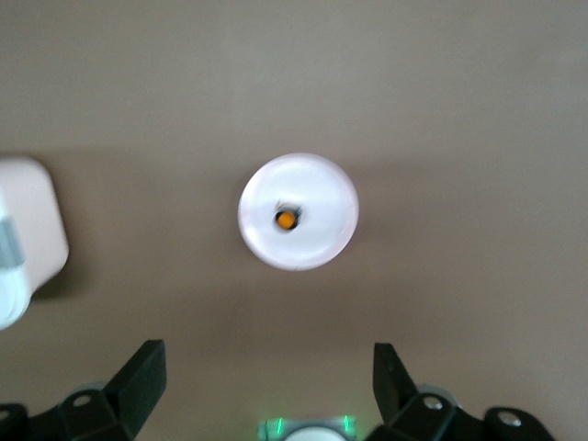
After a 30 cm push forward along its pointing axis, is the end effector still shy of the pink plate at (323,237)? yes
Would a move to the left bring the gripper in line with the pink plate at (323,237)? no
